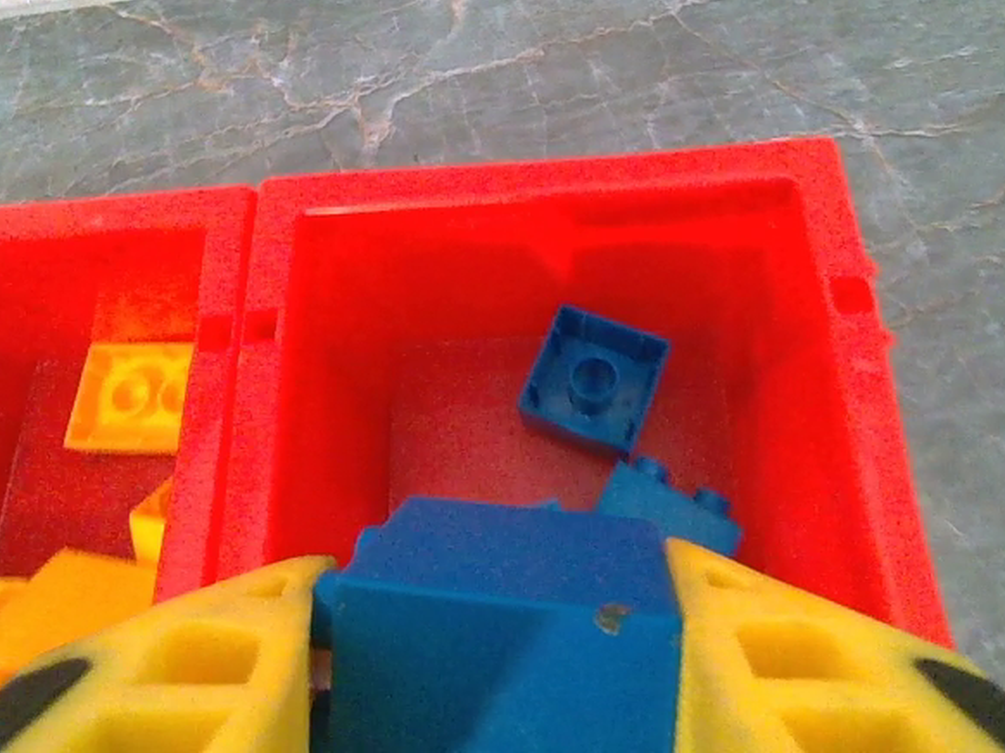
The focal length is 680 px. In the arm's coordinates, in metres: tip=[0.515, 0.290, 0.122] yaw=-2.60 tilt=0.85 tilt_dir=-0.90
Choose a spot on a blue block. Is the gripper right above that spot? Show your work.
Blue block: pixel (517, 631)
Spot straight below the gripper: (498, 586)
Offset right in the picture ≈ 0.005 m
Offset up in the picture ≈ -0.004 m
Picture right, in the arm's axes = (cos(yaw), sin(yaw)) = (cos(-2.60), sin(-2.60)) = (-0.857, -0.516)
Picture up, in the arm's axes = (-sin(yaw), cos(yaw)) = (0.516, -0.857)
Move = offset right × picture right + offset up × picture up = 0.005 × (-0.857, -0.516) + (-0.004) × (0.516, -0.857) = (-0.006, 0.001) m
Goal = tip + move = (0.515, 0.290) + (-0.006, 0.001) = (0.509, 0.291) m
Distance to move = √((-0.006)² + 0.001²) = 0.006 m
Lined up (within 0.02 m)? 0.006 < 0.02, so yes
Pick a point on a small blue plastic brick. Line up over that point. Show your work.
Small blue plastic brick: pixel (594, 377)
Spot straight below the gripper: (498, 586)
Offset right in the picture ≈ 0.015 m
Offset up in the picture ≈ 0.055 m
Picture right, in the arm's axes = (cos(yaw), sin(yaw)) = (cos(-2.60), sin(-2.60)) = (-0.857, -0.516)
Picture up, in the arm's axes = (-sin(yaw), cos(yaw)) = (0.516, -0.857)
Move = offset right × picture right + offset up × picture up = 0.015 × (-0.857, -0.516) + 0.055 × (0.516, -0.857) = (0.016, -0.055) m
Goal = tip + move = (0.515, 0.290) + (0.016, -0.055) = (0.531, 0.235) m
Distance to move = √(0.016² + (-0.055)²) = 0.057 m
Lined up before moving (within 0.02 m)? 0.057 ≥ 0.02, so no
